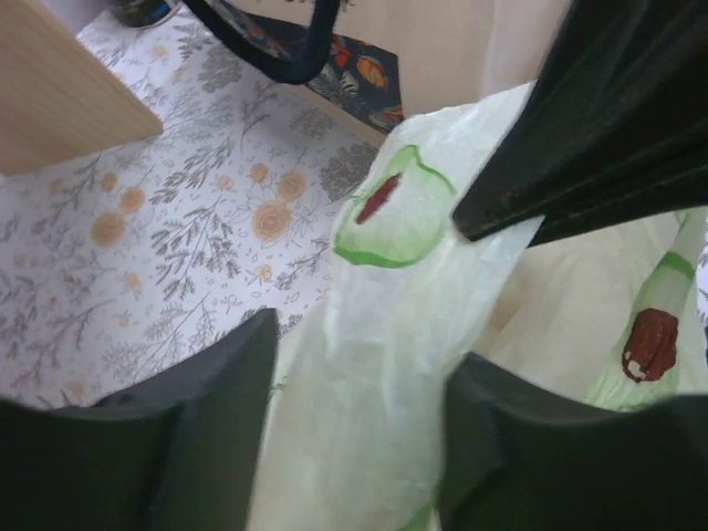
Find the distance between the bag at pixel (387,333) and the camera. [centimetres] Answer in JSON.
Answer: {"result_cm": 10.9}
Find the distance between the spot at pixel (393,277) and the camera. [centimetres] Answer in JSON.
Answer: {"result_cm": 11.5}
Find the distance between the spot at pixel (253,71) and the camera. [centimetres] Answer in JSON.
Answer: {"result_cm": 47.4}
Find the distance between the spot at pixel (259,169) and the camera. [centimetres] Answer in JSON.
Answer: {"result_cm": 44.6}
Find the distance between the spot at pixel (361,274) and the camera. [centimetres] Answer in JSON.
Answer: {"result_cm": 12.2}
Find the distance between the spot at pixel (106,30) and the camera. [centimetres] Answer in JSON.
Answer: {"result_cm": 52.3}
